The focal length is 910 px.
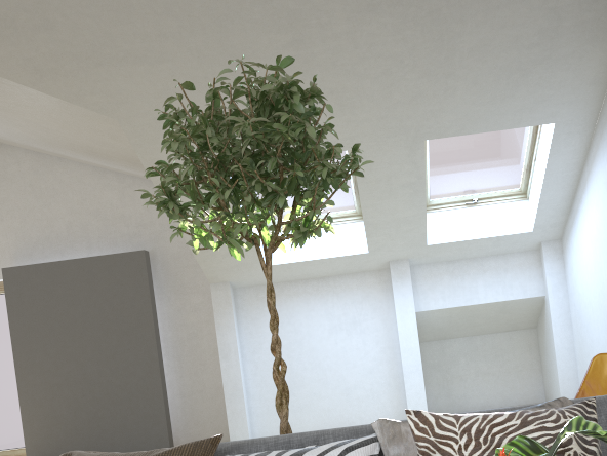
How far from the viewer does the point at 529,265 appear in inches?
367

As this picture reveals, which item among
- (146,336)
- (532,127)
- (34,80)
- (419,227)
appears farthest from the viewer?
(146,336)

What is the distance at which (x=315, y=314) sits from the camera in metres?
9.47

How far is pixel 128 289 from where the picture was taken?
10236mm

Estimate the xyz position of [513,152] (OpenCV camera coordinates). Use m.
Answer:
(1.93, -0.69, 8.40)

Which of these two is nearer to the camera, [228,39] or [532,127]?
[228,39]

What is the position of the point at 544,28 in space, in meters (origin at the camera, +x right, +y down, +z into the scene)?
(1.65, -1.35, 6.35)

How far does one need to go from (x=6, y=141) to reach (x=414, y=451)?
8.84 meters

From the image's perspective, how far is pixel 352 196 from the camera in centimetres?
889

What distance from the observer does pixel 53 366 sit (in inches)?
403

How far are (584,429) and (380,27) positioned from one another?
523cm

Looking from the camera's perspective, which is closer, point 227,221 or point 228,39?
point 227,221

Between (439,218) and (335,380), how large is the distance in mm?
1984

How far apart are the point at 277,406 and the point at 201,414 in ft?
23.7

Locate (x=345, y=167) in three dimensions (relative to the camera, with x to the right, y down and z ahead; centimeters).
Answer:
(16, -23, 357)

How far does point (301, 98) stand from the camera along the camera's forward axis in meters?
3.17

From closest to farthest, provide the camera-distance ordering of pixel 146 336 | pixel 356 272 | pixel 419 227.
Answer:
pixel 419 227
pixel 356 272
pixel 146 336

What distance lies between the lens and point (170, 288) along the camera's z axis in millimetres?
10518

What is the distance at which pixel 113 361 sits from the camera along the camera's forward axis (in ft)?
33.3

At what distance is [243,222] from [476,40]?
3.55 metres

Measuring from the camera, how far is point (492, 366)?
1004 cm

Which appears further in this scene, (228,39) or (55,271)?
(55,271)

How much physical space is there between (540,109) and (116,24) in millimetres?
3231
